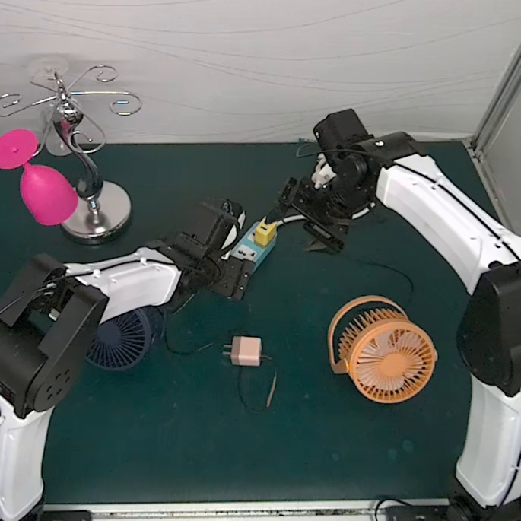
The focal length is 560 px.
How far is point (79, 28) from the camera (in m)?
1.065
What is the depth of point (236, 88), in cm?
118.2
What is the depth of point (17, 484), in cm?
61.3
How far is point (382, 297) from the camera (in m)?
0.909
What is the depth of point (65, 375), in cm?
53.5
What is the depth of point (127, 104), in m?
0.894
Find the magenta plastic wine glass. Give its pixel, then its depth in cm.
(48, 196), 92.7 cm
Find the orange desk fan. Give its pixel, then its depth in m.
(388, 356), 0.823 m
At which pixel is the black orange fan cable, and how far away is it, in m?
(392, 267), 1.035 m
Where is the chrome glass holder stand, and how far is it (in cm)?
(103, 209), 111.9 cm
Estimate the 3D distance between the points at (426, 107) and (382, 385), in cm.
64.8
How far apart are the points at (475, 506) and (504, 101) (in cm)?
82.2
